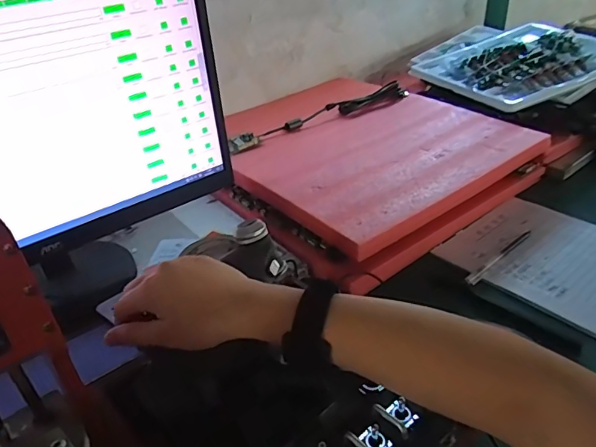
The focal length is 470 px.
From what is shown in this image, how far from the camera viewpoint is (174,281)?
1.193ft

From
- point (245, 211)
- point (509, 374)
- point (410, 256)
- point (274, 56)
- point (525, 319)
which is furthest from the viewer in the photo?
point (274, 56)

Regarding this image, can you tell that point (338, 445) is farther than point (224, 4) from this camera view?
No

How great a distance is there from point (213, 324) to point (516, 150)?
22.72 inches

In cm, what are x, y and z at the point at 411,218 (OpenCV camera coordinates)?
(14.3, -0.6, 59.3)

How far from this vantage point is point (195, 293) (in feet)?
1.176

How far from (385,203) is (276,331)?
12.39 inches

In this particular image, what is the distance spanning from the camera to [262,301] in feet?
1.150

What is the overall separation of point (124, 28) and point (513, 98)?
0.645 m

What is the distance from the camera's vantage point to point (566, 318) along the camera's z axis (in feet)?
1.705

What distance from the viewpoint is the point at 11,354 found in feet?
0.885

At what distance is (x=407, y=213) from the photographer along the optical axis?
1.944 feet

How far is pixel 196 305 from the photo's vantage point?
0.355 metres

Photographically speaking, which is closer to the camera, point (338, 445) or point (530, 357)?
point (530, 357)

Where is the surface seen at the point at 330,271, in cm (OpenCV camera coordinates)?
(4.1, 6.0, 59.7)

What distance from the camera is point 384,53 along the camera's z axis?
1105mm

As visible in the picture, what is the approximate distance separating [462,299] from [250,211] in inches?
13.08

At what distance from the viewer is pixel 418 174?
2.186 feet

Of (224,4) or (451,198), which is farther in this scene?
(224,4)

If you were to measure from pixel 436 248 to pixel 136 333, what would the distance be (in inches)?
16.65

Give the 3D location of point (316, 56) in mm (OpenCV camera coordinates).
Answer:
(39, -351, 989)

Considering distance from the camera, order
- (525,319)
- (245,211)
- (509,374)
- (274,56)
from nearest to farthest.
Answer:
(509,374) → (525,319) → (245,211) → (274,56)

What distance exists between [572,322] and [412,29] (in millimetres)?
841
